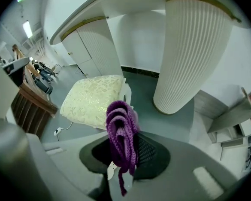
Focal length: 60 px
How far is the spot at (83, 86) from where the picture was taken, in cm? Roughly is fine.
I'd estimate 30 cm.
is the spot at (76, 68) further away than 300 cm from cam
No
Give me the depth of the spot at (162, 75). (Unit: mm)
About 366 mm from the camera.
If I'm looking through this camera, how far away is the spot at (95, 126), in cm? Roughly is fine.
21 cm.
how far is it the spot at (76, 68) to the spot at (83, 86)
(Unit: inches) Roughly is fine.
Best guess: 85 in.
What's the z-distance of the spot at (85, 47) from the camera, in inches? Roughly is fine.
Its depth is about 12 in.
